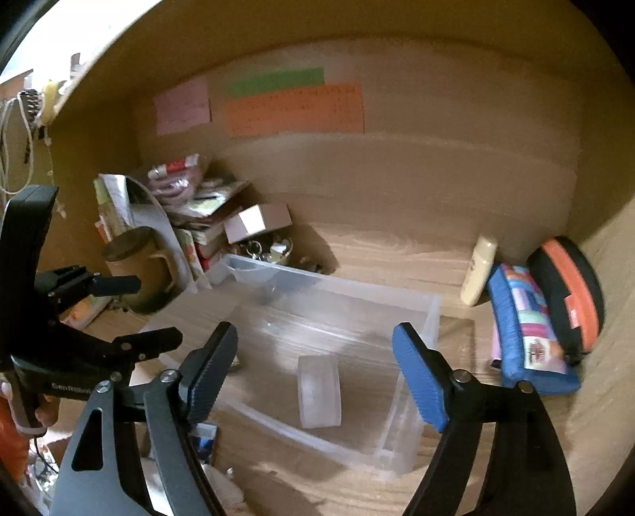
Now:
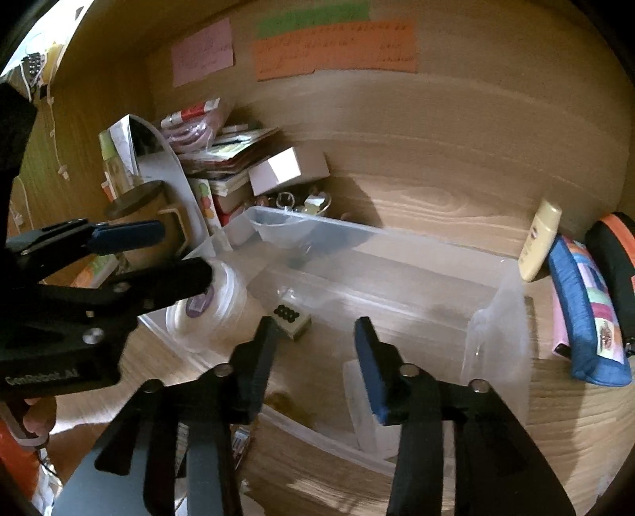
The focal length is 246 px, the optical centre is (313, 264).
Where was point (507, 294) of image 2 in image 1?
[432, 323]
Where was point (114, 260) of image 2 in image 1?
[109, 296]
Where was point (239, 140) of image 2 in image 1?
[215, 196]
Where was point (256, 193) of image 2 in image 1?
[230, 242]
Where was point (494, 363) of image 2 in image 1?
hidden
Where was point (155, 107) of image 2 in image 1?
[140, 151]
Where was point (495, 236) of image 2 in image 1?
[440, 268]
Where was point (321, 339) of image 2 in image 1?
[283, 360]
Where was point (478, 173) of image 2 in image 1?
[419, 216]
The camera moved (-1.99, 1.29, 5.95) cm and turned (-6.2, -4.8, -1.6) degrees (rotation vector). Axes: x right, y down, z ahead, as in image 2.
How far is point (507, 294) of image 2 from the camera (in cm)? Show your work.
Same point in image 1: (432, 323)
Lens distortion: too large to triangulate
Depth ≈ 14.0 cm
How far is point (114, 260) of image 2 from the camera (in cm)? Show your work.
Same point in image 1: (109, 296)
Lens distortion: too large to triangulate
Depth ≈ 30.6 cm
